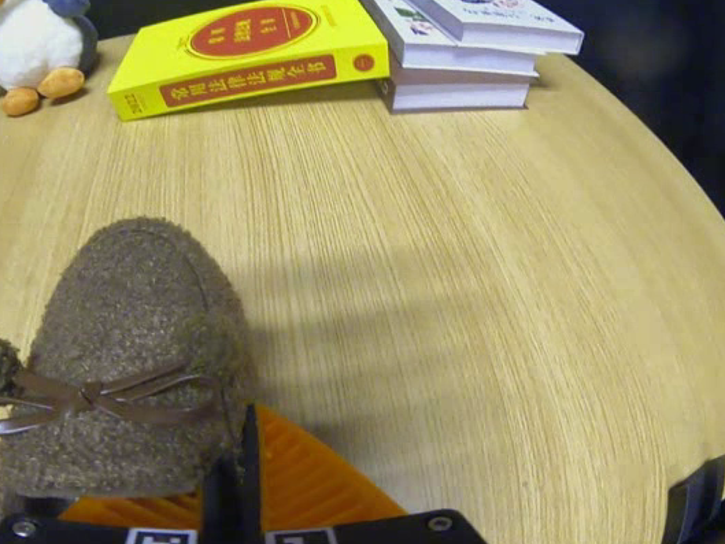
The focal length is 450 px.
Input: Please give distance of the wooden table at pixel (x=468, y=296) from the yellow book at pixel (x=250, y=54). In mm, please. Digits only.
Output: 295
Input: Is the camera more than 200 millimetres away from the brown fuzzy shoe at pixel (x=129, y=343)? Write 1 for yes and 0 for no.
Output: 0
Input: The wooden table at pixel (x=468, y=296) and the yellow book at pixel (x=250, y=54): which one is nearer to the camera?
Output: wooden table
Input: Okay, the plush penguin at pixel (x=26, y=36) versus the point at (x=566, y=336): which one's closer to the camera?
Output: point at (x=566, y=336)
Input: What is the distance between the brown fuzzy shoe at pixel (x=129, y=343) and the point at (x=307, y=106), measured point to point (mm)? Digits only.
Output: 336
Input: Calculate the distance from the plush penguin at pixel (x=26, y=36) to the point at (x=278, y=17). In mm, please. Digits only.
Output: 282
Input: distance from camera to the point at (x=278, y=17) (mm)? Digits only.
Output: 391
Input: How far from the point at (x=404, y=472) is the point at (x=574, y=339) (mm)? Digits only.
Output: 143
